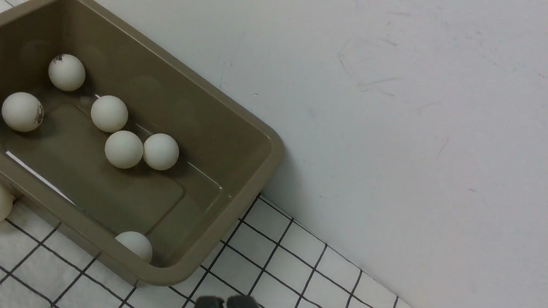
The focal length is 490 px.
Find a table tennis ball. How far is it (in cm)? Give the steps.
Position in the image: (22, 109)
Edges: (22, 92), (22, 131)
Span in pixels = 131 - 92 = 39 px
Physical span: about 4.0 cm
Depth = focal length * physical span / span in pixels = 490 * 4.0 / 39 = 50.3 cm
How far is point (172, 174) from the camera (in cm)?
55.5
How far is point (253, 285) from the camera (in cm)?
50.9
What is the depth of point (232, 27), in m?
0.473
